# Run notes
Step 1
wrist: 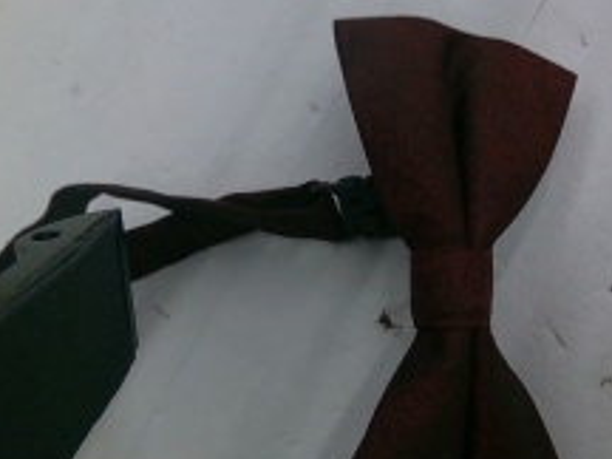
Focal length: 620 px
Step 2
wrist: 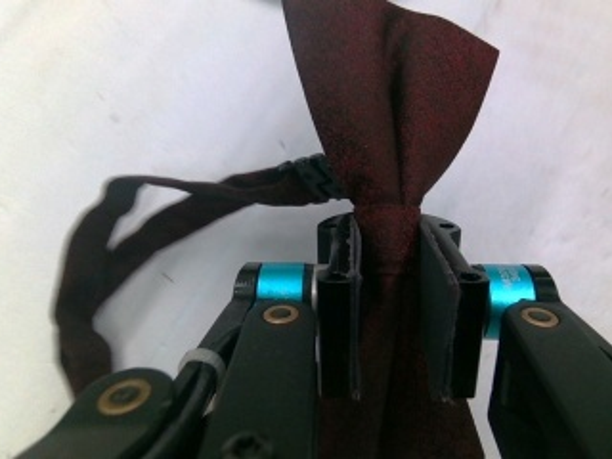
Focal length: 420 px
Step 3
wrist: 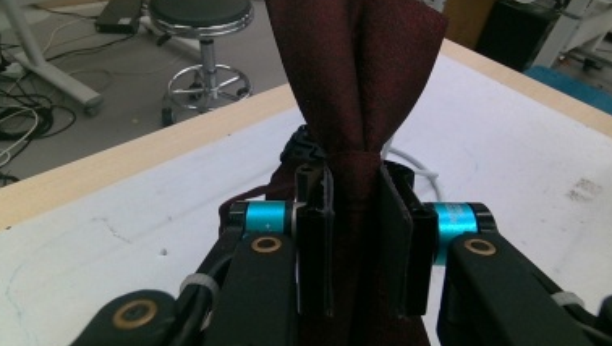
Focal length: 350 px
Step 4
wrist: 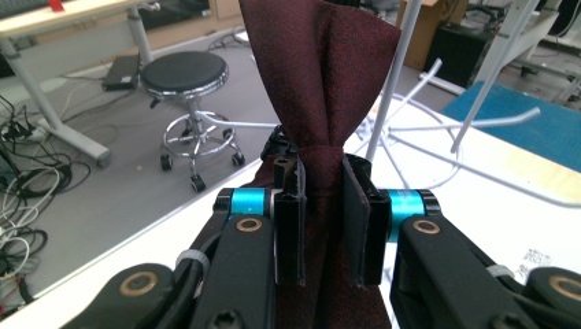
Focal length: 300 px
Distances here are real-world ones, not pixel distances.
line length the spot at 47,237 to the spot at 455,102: 70.8 inches.
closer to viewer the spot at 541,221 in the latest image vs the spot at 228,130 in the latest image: The spot at 541,221 in the latest image.
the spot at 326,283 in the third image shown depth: 3.0 inches.
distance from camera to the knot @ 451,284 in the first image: 4.5 inches.
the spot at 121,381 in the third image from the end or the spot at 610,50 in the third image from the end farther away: The spot at 610,50 in the third image from the end.
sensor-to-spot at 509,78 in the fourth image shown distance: 85.1 inches.
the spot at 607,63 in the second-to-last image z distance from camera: 84.5 inches.
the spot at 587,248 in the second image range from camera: 5.2 inches.
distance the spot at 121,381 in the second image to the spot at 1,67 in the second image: 7.2 inches.
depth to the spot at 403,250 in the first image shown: 5.7 inches.
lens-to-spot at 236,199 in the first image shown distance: 6.1 inches.
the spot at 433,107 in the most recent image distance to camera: 73.8 inches.
